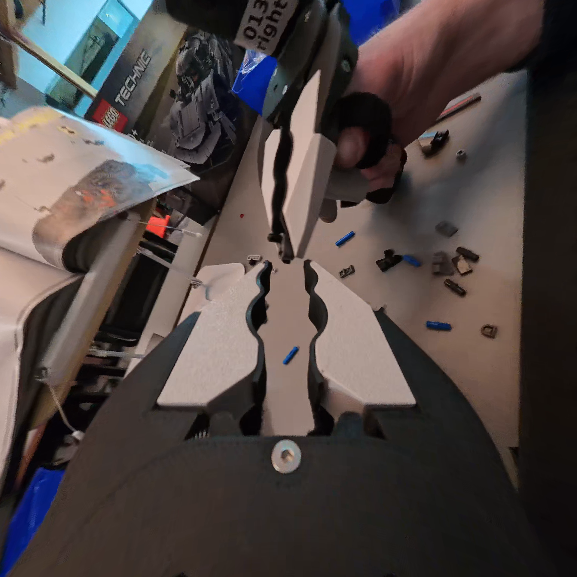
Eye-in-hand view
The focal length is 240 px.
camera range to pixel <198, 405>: 6.2 cm
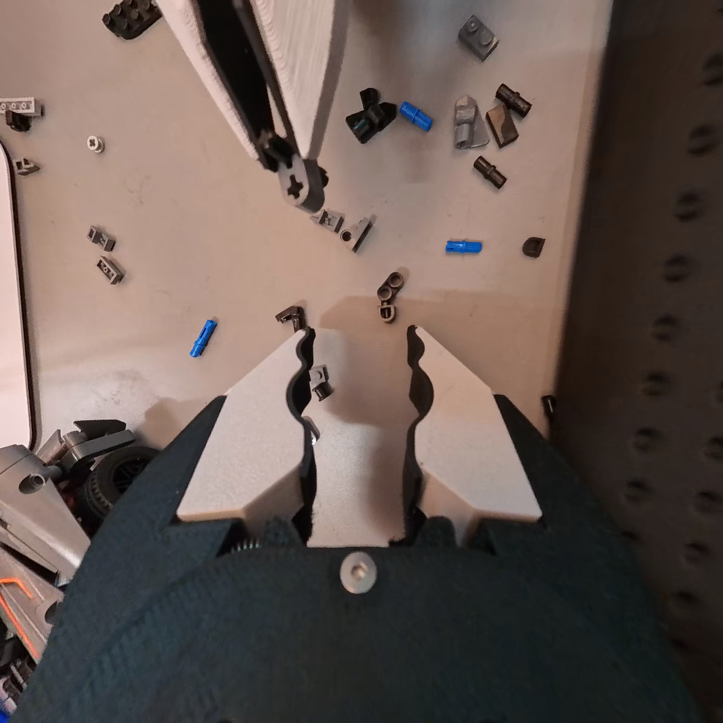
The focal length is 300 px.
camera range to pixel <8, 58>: 18.3 cm
